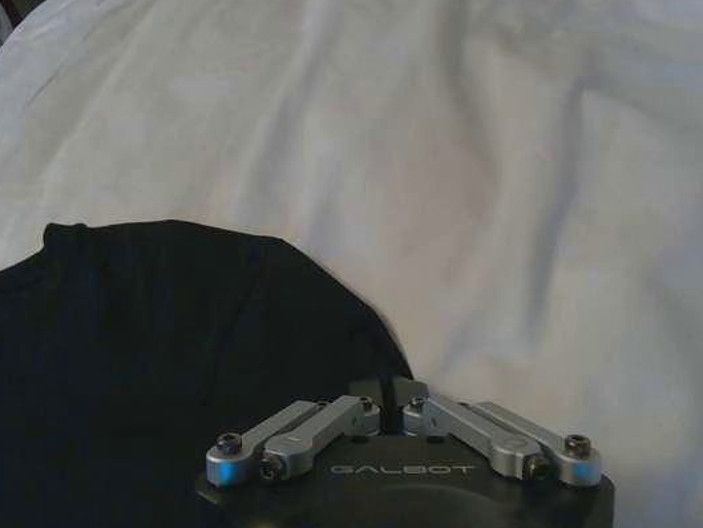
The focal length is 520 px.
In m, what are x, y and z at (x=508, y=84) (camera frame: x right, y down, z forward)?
(0.097, -0.110, 0.320)

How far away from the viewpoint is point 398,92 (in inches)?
13.72

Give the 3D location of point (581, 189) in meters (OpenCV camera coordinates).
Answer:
(0.112, -0.036, 0.251)

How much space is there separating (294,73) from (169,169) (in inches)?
5.01

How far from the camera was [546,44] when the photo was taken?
0.339 metres

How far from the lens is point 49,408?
27.9 cm

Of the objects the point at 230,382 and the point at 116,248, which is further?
the point at 116,248

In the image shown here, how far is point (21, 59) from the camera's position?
91.0cm

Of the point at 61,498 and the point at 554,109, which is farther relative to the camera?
the point at 554,109

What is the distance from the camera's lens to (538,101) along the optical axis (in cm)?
30.0

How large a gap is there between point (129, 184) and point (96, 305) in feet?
0.452

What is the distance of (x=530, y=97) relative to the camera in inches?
12.02

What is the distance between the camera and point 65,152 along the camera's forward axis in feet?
1.733

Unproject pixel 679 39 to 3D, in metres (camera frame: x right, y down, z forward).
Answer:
(0.200, -0.137, 0.313)

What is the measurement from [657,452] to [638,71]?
0.229 metres

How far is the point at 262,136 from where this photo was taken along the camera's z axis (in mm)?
388

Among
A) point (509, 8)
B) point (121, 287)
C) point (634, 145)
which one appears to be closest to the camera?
point (634, 145)

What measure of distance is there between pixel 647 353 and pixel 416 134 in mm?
181

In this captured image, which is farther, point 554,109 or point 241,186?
point 241,186

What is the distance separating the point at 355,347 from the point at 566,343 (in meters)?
0.091

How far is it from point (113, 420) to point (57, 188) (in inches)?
11.86

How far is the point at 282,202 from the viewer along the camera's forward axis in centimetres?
32.7

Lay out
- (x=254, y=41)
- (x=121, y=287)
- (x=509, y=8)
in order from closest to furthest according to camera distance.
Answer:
(x=121, y=287)
(x=509, y=8)
(x=254, y=41)
